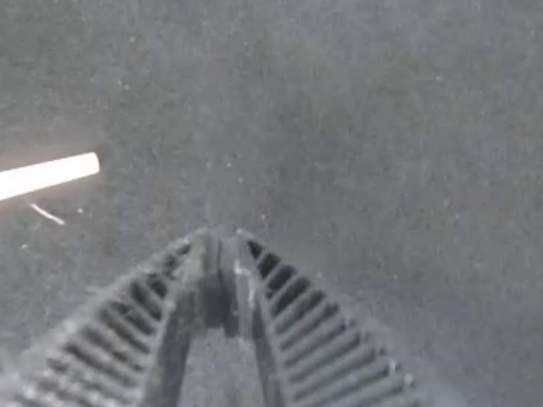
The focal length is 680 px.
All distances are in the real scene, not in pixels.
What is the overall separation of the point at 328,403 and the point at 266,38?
86 millimetres

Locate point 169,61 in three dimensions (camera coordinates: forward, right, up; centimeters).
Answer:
(15.2, -2.3, 3.2)

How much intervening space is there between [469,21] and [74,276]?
0.104 meters

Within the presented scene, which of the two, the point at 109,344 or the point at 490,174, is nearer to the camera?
the point at 109,344

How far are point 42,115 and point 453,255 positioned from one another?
9.6 centimetres

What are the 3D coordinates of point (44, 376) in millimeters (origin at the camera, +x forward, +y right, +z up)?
(93, -30, -23)

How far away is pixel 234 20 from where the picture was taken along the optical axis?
0.151m

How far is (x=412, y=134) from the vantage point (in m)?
0.151

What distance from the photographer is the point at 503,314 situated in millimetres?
152

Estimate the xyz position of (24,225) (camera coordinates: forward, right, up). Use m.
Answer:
(0.153, -0.055, -0.005)

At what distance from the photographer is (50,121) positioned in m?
0.153

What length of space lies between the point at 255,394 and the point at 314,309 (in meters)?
0.051

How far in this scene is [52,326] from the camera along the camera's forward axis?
0.502 feet

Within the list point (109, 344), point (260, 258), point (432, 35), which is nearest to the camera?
point (109, 344)

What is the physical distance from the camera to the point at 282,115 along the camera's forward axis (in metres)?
0.151

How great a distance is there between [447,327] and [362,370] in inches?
2.35

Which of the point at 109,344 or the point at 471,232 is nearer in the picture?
the point at 109,344

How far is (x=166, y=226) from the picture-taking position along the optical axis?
0.501ft

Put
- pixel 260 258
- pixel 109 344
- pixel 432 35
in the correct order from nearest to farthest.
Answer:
1. pixel 109 344
2. pixel 260 258
3. pixel 432 35

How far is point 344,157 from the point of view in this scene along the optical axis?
5.96 inches

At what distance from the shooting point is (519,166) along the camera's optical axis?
0.494 feet

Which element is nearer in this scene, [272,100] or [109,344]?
[109,344]
